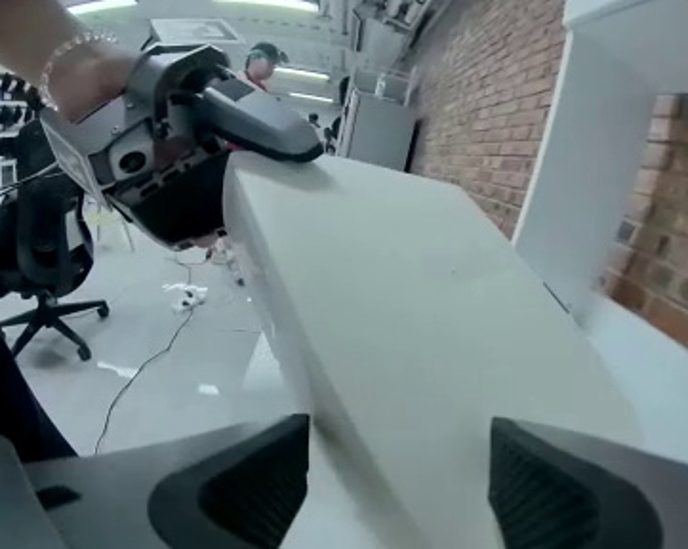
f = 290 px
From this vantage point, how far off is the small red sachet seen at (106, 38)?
There isn't a small red sachet in this view.
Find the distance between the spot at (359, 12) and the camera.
It's about 269.3 centimetres away.
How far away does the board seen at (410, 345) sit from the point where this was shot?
Its depth is about 9.8 centimetres.
